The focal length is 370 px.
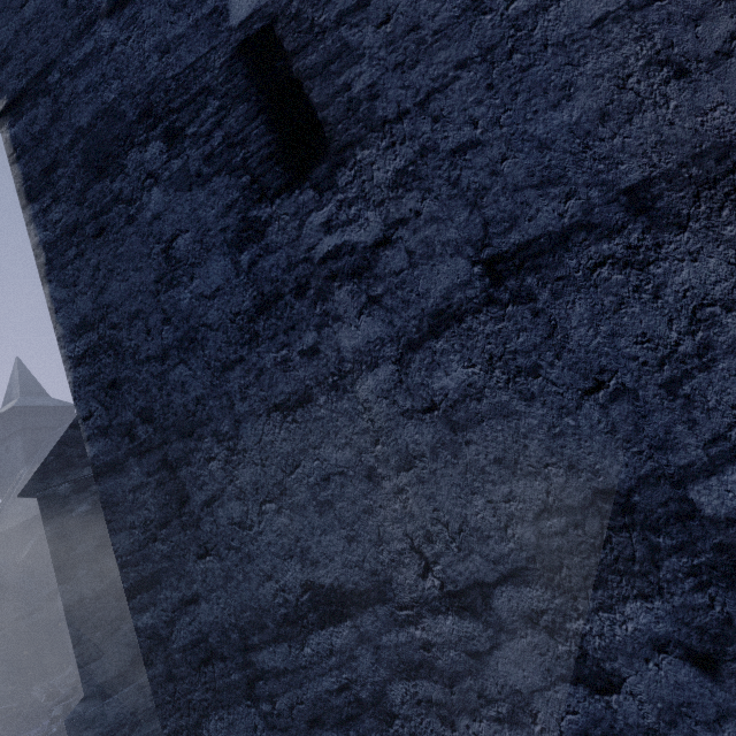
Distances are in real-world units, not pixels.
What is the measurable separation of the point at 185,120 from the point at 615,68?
1944 mm

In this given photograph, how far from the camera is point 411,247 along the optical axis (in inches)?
59.6

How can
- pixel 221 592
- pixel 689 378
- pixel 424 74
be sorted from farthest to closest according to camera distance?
pixel 221 592
pixel 424 74
pixel 689 378

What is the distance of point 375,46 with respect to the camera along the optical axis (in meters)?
1.62

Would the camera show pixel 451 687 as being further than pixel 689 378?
Yes

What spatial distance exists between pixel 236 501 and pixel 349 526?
54 cm

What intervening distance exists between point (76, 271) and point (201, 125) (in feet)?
3.50

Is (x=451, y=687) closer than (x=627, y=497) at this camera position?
No

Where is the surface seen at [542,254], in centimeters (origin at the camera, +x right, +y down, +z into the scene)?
(65, -42, 137)

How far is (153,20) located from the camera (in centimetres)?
203

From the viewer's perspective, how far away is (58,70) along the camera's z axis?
2227mm

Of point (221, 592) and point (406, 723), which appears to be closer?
point (406, 723)

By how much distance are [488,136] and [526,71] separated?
10.8 inches

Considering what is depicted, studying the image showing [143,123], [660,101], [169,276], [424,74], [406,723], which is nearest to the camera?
[660,101]

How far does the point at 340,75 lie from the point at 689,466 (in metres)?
2.07

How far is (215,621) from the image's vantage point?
5.43 ft

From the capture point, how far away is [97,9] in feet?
7.10

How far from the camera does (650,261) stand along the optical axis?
1.27 m

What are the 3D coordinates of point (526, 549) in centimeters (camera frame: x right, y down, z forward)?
(57, 65, 132)

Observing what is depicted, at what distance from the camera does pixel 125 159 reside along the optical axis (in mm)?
2014

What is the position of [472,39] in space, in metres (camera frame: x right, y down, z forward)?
(0.42, -1.34, 1.50)

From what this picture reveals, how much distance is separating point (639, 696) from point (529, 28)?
7.93ft

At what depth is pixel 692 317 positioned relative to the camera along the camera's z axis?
4.00 feet
